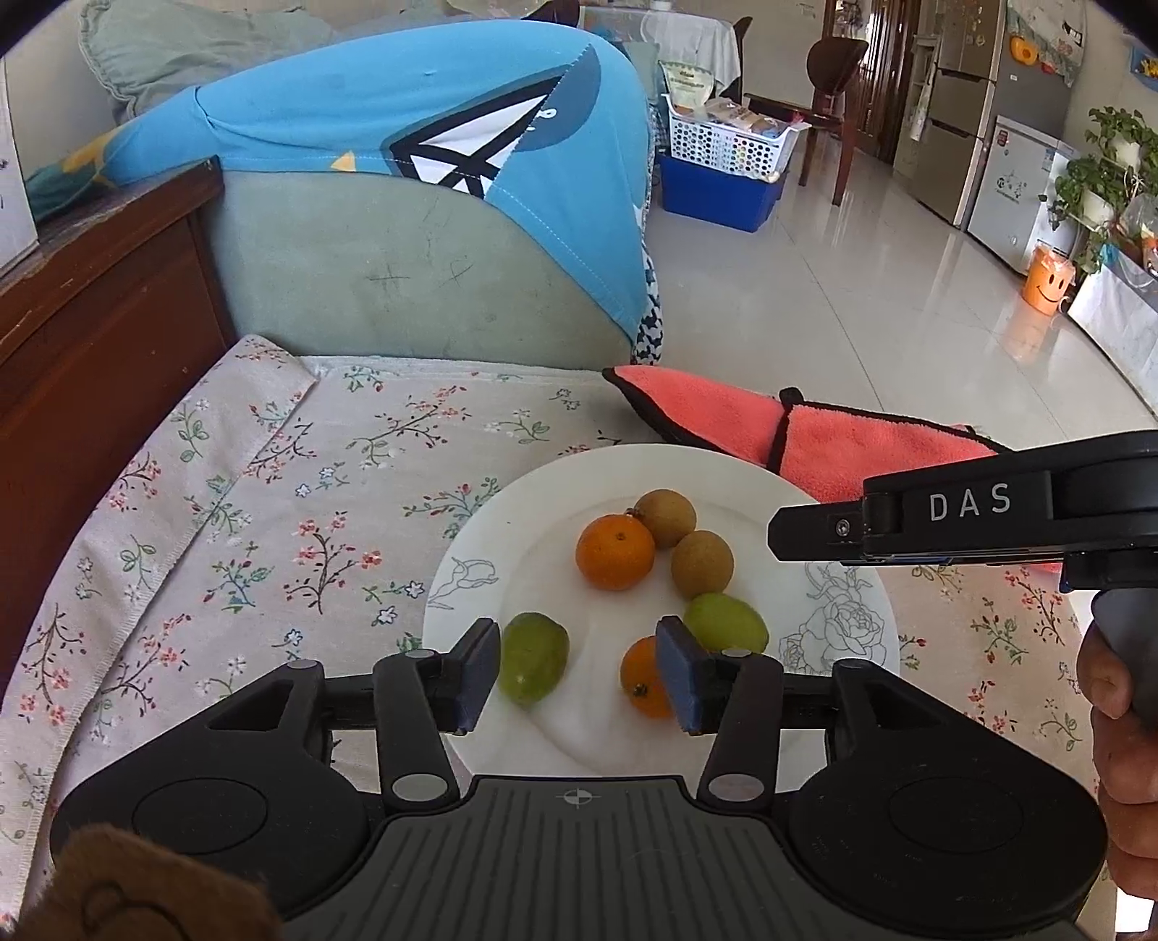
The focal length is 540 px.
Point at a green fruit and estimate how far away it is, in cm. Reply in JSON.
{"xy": [536, 645], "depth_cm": 19.4}
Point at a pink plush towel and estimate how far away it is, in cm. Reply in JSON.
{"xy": [826, 449], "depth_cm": 27.7}
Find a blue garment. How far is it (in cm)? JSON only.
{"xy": [391, 103], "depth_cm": 24.0}
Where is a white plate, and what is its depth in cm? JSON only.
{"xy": [508, 563], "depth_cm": 24.0}
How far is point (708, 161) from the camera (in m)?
1.390
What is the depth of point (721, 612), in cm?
20.4
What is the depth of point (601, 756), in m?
0.186
